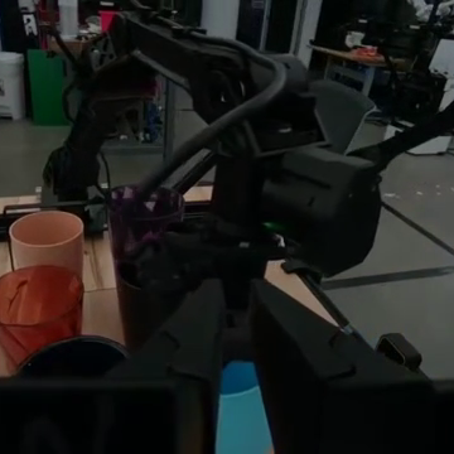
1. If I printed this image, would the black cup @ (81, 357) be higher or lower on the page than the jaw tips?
lower
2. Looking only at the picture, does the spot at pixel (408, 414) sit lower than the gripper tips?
yes
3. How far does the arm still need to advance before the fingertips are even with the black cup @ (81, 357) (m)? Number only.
0.207
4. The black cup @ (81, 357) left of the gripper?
yes
